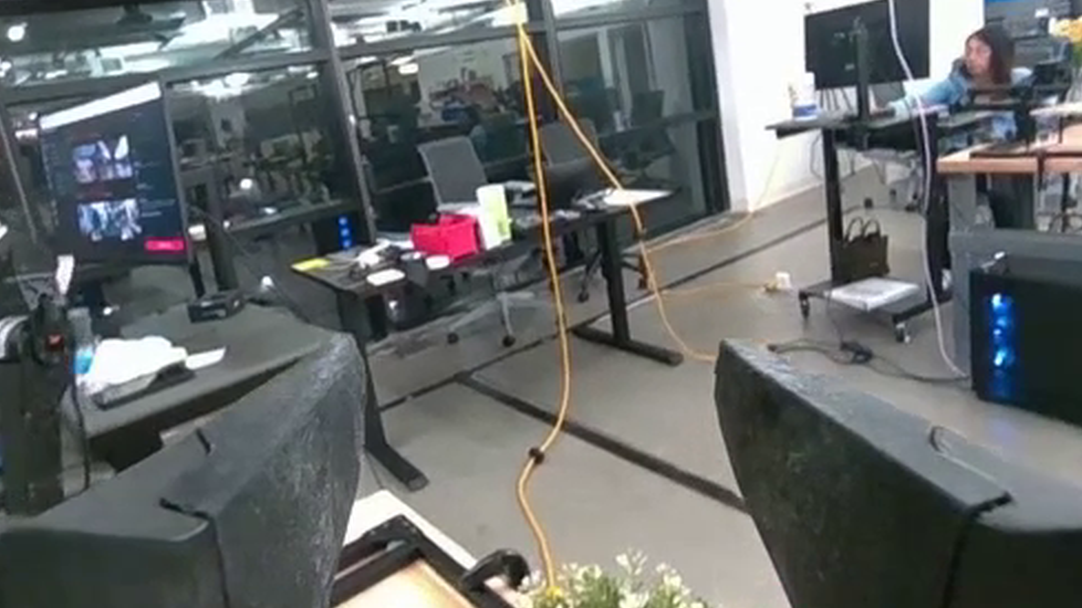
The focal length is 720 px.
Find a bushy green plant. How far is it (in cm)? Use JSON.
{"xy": [607, 604], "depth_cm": 45.9}
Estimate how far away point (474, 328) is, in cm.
428.6
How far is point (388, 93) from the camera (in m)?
4.118
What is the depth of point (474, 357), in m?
3.877
